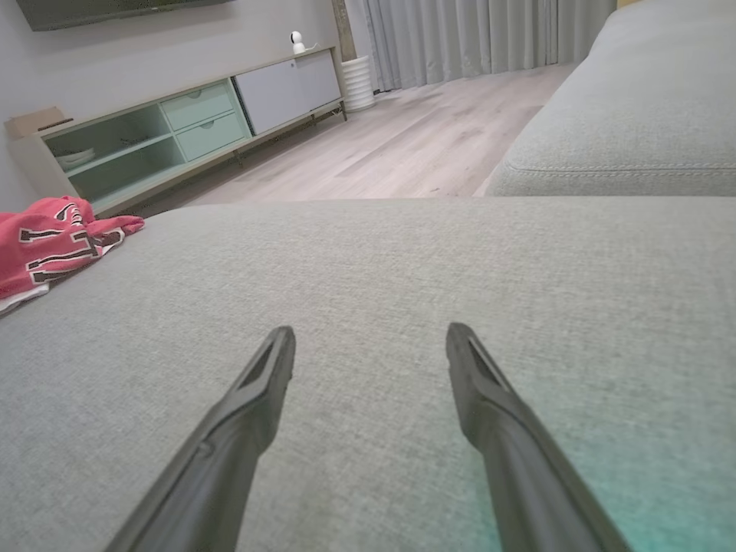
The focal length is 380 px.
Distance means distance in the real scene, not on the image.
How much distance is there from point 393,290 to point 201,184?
238.6cm

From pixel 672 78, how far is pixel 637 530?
557 mm

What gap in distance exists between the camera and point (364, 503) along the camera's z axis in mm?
93

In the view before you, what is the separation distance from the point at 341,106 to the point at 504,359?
10.182ft

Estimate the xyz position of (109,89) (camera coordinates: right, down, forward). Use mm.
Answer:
(-1302, -940, 1934)

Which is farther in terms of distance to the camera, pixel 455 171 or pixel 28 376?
pixel 455 171

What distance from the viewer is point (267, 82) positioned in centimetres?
228.3

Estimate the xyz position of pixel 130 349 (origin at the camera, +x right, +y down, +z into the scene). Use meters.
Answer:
(-0.120, 0.037, 0.187)

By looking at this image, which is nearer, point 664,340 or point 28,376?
point 664,340

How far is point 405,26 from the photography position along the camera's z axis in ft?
11.21

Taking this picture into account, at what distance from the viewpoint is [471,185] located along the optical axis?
4.212 feet

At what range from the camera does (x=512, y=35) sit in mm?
3033

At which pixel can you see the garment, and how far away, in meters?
(4, 256), 0.294 meters

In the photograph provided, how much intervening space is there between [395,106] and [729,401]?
315.5 cm

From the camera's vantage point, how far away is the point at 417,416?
0.365 feet

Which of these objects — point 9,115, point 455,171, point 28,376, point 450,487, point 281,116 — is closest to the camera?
point 450,487

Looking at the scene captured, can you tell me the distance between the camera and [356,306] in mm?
169

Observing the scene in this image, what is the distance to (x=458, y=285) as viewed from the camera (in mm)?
165
